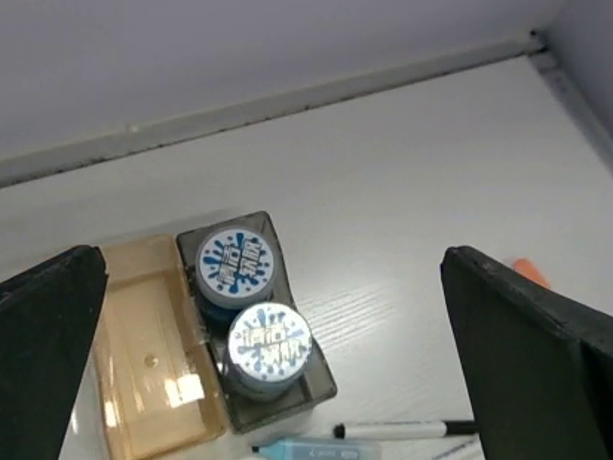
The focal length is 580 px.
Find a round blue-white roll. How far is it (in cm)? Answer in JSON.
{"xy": [270, 337], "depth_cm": 43.0}
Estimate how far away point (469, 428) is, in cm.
48.5
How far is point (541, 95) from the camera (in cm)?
69.1
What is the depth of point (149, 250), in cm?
47.0
